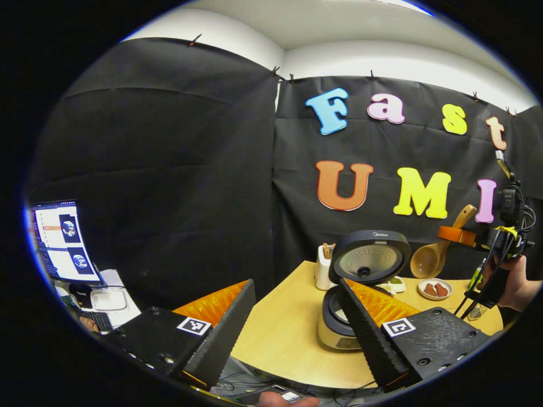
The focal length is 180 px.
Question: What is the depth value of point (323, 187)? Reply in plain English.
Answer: About 96.7 centimetres from the camera.

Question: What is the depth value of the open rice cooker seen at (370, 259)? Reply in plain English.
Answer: About 40.6 centimetres from the camera.

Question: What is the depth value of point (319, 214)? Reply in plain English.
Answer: About 97.8 centimetres from the camera.

